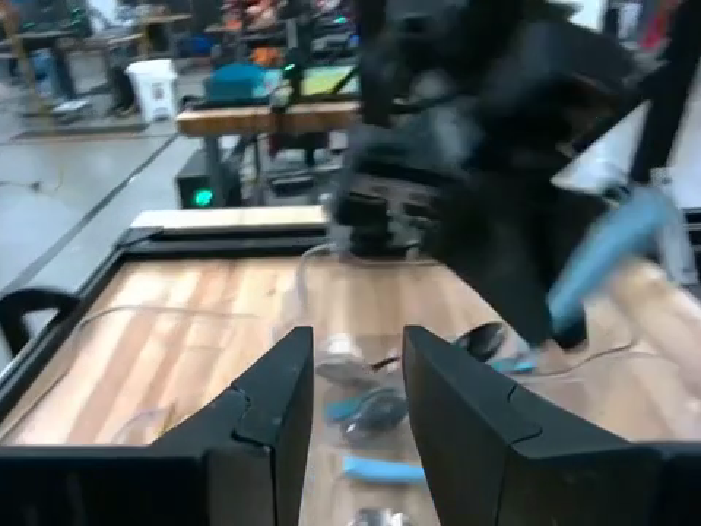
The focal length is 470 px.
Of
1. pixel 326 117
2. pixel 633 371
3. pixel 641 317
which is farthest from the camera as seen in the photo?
pixel 326 117

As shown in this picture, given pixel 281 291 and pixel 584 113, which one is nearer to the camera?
pixel 584 113

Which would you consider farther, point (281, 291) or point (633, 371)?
point (281, 291)

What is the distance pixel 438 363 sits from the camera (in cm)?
8.6

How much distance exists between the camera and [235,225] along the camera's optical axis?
0.757m

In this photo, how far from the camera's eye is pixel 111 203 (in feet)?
10.597

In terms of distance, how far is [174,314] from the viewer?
1.863 ft

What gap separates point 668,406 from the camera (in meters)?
0.431

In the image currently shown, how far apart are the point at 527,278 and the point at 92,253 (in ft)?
9.308

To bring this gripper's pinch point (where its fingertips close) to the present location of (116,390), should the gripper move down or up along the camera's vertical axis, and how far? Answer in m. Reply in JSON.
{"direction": "down", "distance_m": 0.108}

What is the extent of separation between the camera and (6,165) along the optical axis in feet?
13.262

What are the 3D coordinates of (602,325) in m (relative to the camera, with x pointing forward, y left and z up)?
(0.537, -0.276, -0.068)

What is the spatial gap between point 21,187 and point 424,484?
13.967 ft

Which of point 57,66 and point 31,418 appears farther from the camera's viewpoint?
point 57,66

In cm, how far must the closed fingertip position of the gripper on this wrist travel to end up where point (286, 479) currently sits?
4.5

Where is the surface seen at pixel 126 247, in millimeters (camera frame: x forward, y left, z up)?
(693, 340, 23)

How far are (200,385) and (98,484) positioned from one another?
0.459 metres

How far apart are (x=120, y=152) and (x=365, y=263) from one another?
14.335ft

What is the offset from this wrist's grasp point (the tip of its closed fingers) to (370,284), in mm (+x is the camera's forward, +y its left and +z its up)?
(511, -22, -8)

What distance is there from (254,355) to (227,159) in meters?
1.610

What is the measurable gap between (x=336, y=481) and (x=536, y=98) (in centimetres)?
30.1

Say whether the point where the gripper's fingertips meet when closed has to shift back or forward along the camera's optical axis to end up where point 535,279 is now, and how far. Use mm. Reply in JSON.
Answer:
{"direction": "forward", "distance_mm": 109}

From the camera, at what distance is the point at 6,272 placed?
95.85 inches

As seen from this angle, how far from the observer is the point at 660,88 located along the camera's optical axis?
0.596 m

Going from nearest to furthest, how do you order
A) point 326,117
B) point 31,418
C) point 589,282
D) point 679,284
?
point 589,282, point 31,418, point 679,284, point 326,117

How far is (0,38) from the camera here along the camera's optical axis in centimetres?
456.9

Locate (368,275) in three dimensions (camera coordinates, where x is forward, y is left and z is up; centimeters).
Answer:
(63.9, -2.3, -1.7)
